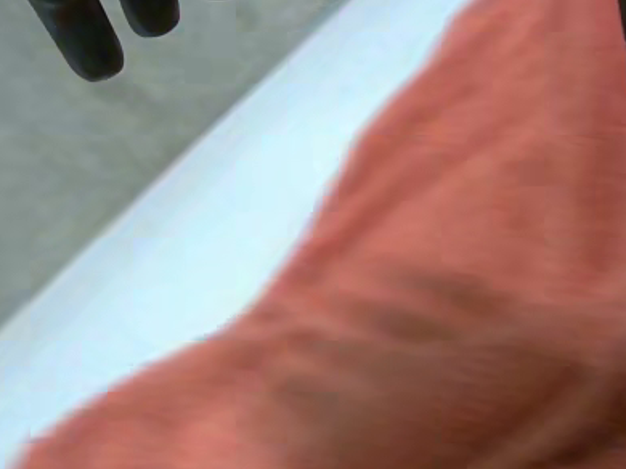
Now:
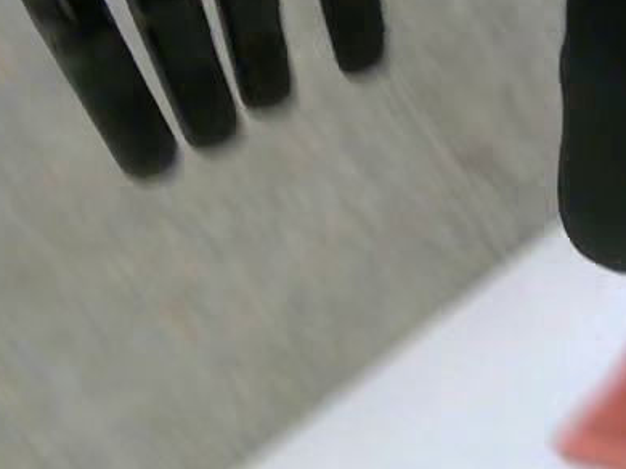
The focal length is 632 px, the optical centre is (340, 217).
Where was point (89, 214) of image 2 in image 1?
out of view
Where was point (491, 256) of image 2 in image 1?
[140, 173]
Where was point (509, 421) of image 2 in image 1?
[104, 325]
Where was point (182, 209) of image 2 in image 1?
out of view
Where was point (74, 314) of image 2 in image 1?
out of view
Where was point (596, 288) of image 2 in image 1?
[198, 197]
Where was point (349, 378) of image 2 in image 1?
[13, 306]
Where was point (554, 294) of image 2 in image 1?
[173, 206]
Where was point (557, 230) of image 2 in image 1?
[198, 143]
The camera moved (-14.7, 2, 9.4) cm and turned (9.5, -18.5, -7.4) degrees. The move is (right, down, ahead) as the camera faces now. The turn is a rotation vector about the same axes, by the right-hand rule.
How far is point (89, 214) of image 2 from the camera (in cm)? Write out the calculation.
Same point in image 1: out of view, so can't triangulate
Estimated depth ≈ 57.0 cm
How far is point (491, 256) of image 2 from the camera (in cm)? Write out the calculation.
Same point in image 1: (140, 173)
Lens distortion: small
With the camera's turn undone = (140, 173) rotated by (-9.5, 18.5, 7.4) degrees = (351, 267)
Shift in x = 351 - 491 = -140 px
Pixels from centre = 351 - 340 = 11 px
Depth = (focal length × move right - pixels from centre × move ahead) / shift = (632 × (-14.7) - 11 × 9.4) / (-140) = (-9290.4 - 103.4) / (-140) = -9393.8 / (-140) = 67.1 cm
